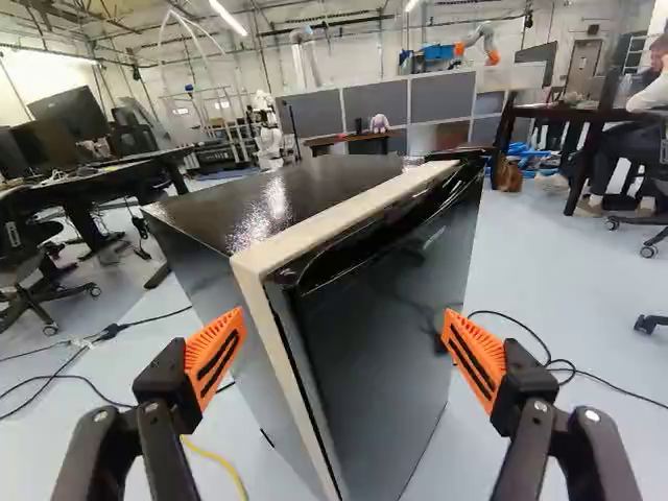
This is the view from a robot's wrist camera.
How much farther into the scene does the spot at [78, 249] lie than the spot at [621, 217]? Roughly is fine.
About 75 cm.
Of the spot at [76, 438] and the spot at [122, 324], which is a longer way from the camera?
The spot at [122, 324].
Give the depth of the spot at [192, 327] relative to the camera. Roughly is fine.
About 131 cm.
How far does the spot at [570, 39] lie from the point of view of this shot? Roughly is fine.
About 621 cm.
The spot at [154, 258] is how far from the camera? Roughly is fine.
About 210 cm.
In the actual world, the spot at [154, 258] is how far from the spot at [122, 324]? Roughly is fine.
About 88 cm.
